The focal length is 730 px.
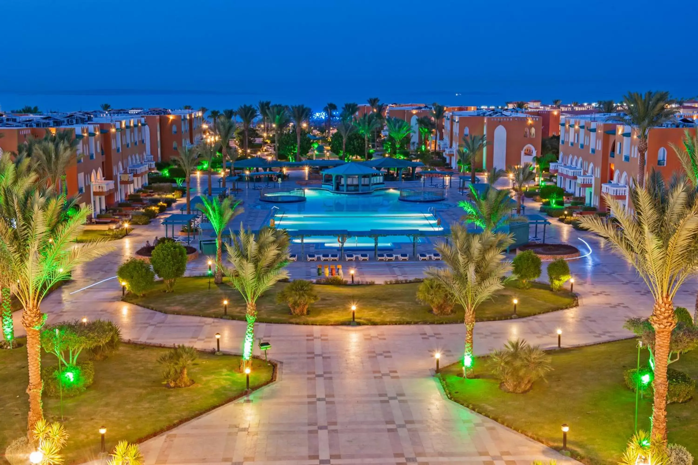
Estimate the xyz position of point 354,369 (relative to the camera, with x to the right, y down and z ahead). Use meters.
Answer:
(0.14, 3.86, 20.70)

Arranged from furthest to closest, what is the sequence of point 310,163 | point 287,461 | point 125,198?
1. point 310,163
2. point 125,198
3. point 287,461

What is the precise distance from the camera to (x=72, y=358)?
2030cm

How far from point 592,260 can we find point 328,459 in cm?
2342

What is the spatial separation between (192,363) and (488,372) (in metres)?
8.40

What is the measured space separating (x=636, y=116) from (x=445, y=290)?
61.6ft

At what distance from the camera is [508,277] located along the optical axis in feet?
79.3

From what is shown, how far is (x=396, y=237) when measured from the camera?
1654 inches

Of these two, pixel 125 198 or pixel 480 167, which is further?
pixel 480 167

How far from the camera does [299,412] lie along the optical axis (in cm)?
1778

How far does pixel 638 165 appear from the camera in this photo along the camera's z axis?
41.3 m

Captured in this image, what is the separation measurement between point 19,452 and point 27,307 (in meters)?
2.98

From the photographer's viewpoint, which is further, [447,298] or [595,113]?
[595,113]

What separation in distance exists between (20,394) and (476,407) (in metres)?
11.4

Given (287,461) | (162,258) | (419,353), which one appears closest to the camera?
(287,461)

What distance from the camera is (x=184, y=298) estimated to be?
28125mm

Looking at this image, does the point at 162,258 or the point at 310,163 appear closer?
the point at 162,258

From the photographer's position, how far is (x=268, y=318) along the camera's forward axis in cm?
2550

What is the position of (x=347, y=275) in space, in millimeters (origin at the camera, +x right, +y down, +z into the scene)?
(-88, 1913, 32531)

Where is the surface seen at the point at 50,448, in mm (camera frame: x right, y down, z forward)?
(-5837, 4214, 14336)

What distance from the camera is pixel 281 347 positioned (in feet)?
74.6

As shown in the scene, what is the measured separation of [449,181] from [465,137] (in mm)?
5745

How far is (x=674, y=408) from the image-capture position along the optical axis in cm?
1741
